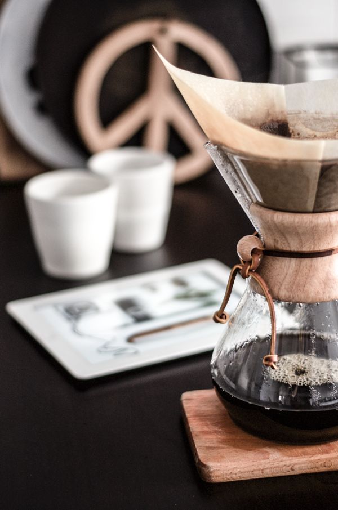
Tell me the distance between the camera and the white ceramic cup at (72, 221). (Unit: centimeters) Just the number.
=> 111.7
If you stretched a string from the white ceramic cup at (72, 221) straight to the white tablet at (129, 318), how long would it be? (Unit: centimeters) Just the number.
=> 14.2
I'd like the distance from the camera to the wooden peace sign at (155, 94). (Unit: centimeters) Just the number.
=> 140.6
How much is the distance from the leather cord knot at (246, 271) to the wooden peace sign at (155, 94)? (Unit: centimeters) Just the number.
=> 65.1
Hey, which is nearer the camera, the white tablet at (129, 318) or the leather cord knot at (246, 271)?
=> leather cord knot
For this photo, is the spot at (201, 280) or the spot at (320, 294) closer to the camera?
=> spot at (320, 294)
